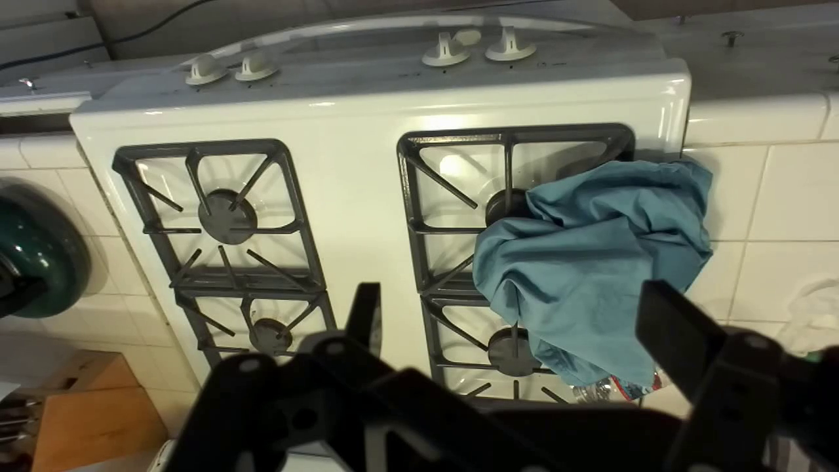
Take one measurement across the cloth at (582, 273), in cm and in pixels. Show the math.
True size ≈ 24.7 cm
Endpoints: (472, 273), (698, 273)
Apparent size = 698 − 472 = 226 px
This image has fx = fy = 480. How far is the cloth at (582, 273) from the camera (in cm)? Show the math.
Distance = focal length × true size ÷ apparent size = 480 × 24.7 ÷ 226 = 52.5 cm
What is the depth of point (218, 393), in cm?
9.8
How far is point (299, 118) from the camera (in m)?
0.57
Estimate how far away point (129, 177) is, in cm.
65.0
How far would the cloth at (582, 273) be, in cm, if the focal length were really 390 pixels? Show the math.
Distance = focal length × true size ÷ apparent size = 390 × 24.7 ÷ 226 = 42.6 cm
